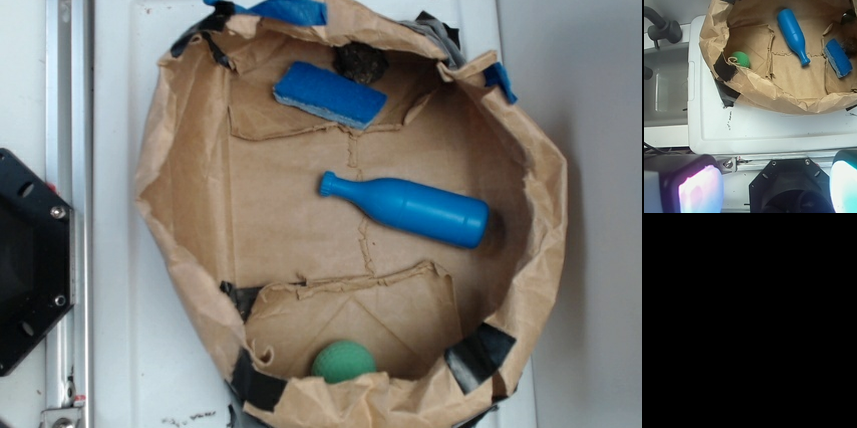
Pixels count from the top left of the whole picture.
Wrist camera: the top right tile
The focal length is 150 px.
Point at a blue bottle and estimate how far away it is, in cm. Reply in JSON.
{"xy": [792, 35], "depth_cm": 26.9}
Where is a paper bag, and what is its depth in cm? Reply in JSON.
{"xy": [770, 93], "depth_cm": 16.7}
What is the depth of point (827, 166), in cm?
27.1
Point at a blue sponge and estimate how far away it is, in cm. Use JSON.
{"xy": [837, 57], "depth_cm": 26.5}
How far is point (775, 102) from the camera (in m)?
0.174
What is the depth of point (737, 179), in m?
0.283
